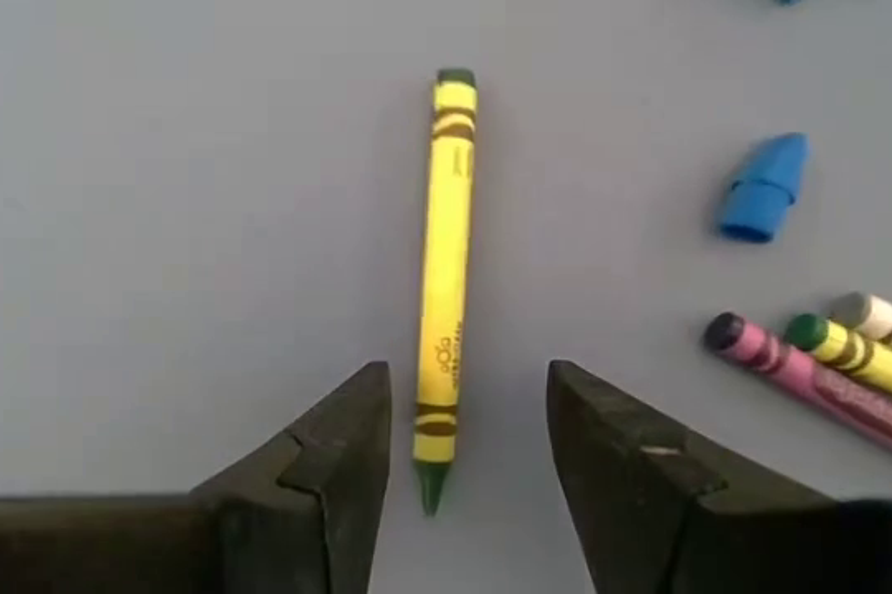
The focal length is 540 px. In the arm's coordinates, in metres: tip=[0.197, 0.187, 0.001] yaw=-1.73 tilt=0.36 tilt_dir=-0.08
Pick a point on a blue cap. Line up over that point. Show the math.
Blue cap: pixel (765, 185)
Where the gripper would land: (474, 379)
Error right in the picture ≈ 0.059 m
Error up in the picture ≈ 0.041 m
Picture right, in the arm's axes = (cos(yaw), sin(yaw)) = (cos(-1.73), sin(-1.73)) = (-0.159, -0.987)
Picture up, in the arm's axes = (-sin(yaw), cos(yaw)) = (0.987, -0.159)
Move = error right × picture right + error up × picture up = 0.059 × (-0.159, -0.987) + 0.041 × (0.987, -0.159) = (0.031, -0.065) m
New position = tip + move = (0.197, 0.187) + (0.031, -0.065) = (0.228, 0.122) m
Distance to move = √(0.031² + (-0.065)²) = 0.072 m
Lined up to begin with (within 0.02 m)? 0.072 ≥ 0.02, so no
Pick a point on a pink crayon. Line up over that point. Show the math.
Pink crayon: pixel (815, 378)
Where the gripper would land: (474, 379)
Error right in the picture ≈ 0.070 m
Error up in the picture ≈ 0.001 m
Picture right, in the arm's axes = (cos(yaw), sin(yaw)) = (cos(-1.73), sin(-1.73)) = (-0.159, -0.987)
Picture up, in the arm's axes = (-sin(yaw), cos(yaw)) = (0.987, -0.159)
Move = error right × picture right + error up × picture up = 0.070 × (-0.159, -0.987) + 0.001 × (0.987, -0.159) = (-0.010, -0.069) m
New position = tip + move = (0.197, 0.187) + (-0.010, -0.069) = (0.187, 0.118) m
Distance to move = √((-0.010)² + (-0.069)²) = 0.070 m
Lined up to begin with (within 0.02 m)? 0.070 ≥ 0.02, so no
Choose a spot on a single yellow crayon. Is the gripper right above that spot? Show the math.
Single yellow crayon: pixel (446, 273)
Where the gripper would land: (474, 379)
Error right in the picture ≈ -0.007 m
Error up in the picture ≈ 0.023 m
Picture right, in the arm's axes = (cos(yaw), sin(yaw)) = (cos(-1.73), sin(-1.73)) = (-0.159, -0.987)
Picture up, in the arm's axes = (-sin(yaw), cos(yaw)) = (0.987, -0.159)
Move = error right × picture right + error up × picture up = -0.007 × (-0.159, -0.987) + 0.023 × (0.987, -0.159) = (0.024, 0.003) m
New position = tip + move = (0.197, 0.187) + (0.024, 0.003) = (0.221, 0.190) m
Distance to move = √(0.024² + 0.003²) = 0.024 m
Lined up (within 0.02 m)? 0.024 ≥ 0.02, so no
